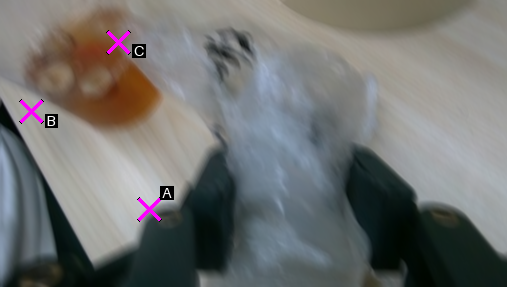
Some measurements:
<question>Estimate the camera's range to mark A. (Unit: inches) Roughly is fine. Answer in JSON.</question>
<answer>{"result_in": 5}</answer>
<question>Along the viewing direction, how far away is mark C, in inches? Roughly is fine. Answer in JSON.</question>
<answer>{"result_in": 5}</answer>
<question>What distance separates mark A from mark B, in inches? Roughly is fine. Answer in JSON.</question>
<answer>{"result_in": 4}</answer>
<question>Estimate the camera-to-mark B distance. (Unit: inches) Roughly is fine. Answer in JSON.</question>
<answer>{"result_in": 6}</answer>
